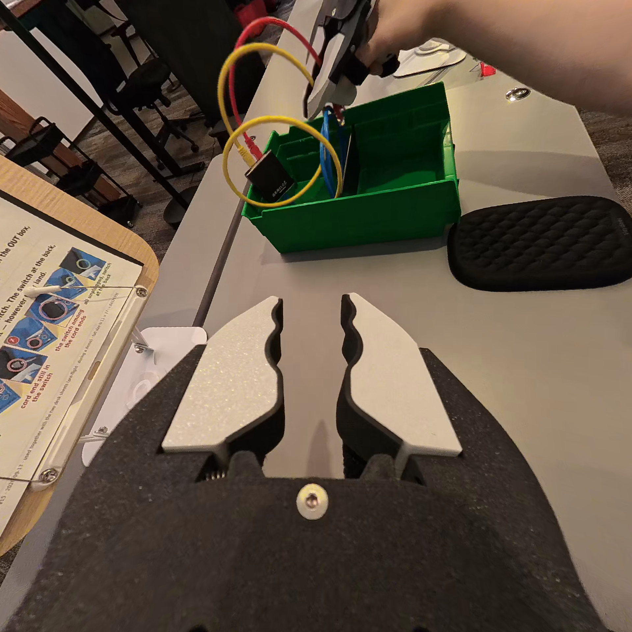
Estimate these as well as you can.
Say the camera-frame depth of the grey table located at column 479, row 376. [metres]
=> 0.288 metres
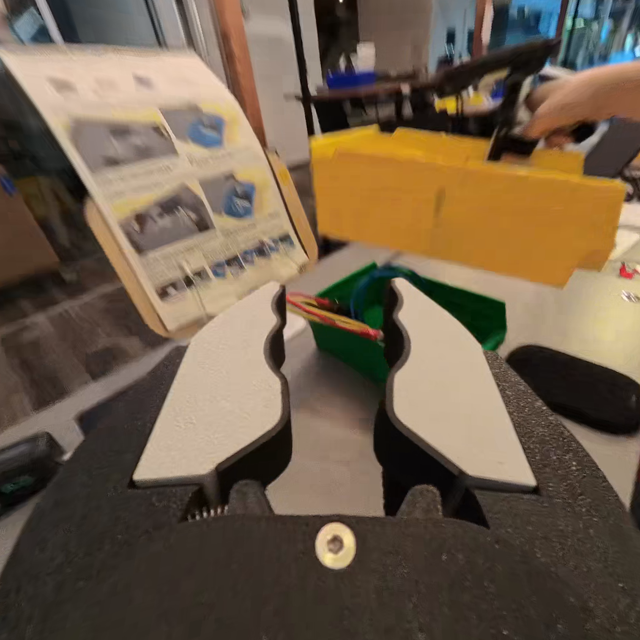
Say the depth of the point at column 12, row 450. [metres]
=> 0.478 metres
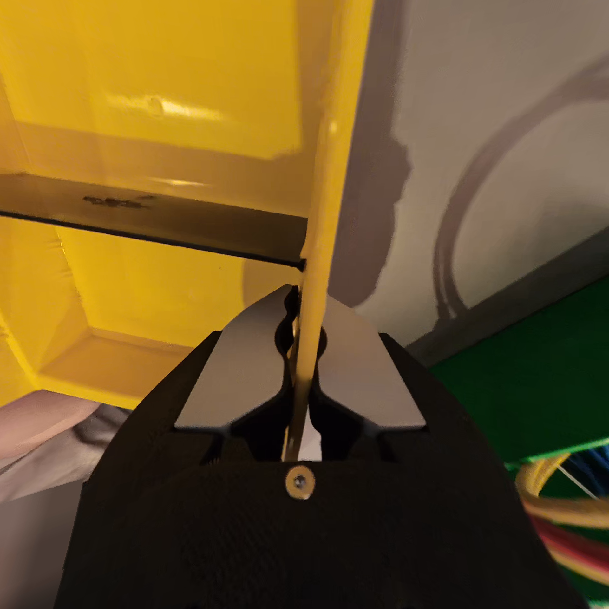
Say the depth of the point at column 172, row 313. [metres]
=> 0.195 metres
